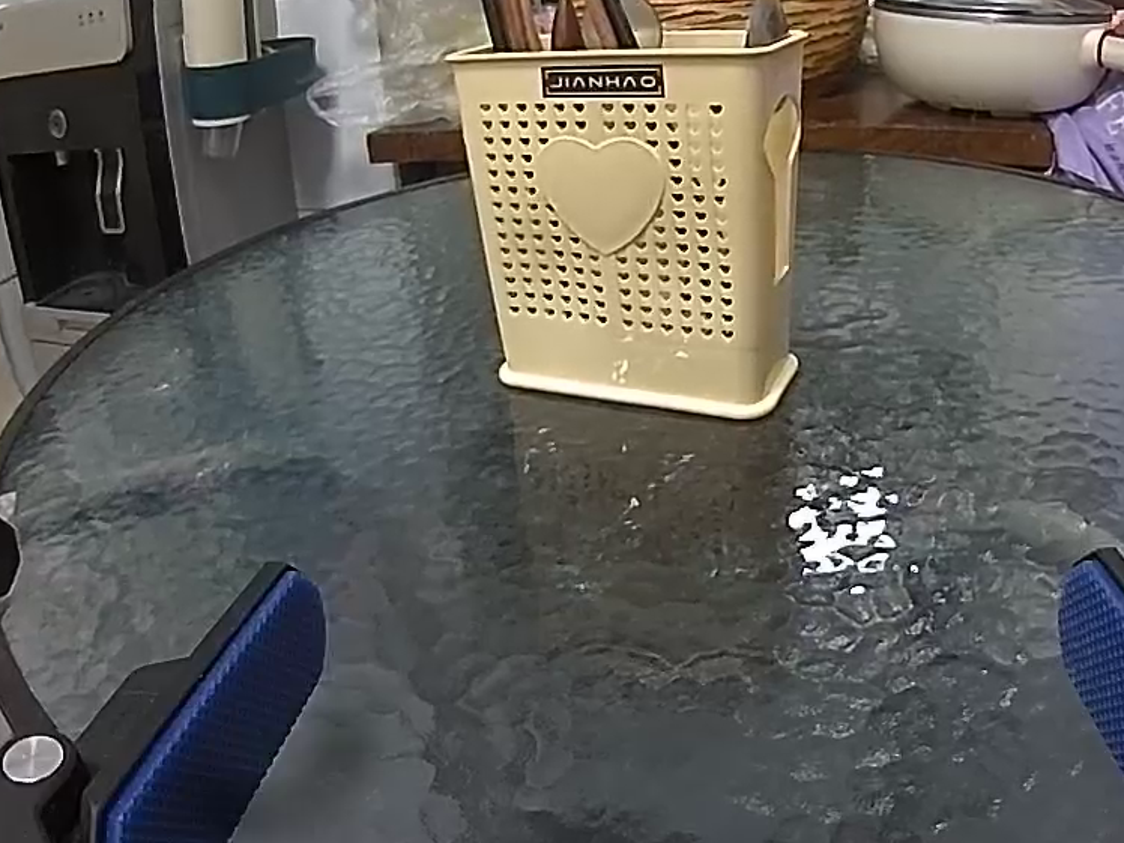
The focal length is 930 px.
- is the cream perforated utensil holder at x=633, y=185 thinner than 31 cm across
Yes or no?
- Yes
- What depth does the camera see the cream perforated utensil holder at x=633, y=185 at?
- About 36.0 cm
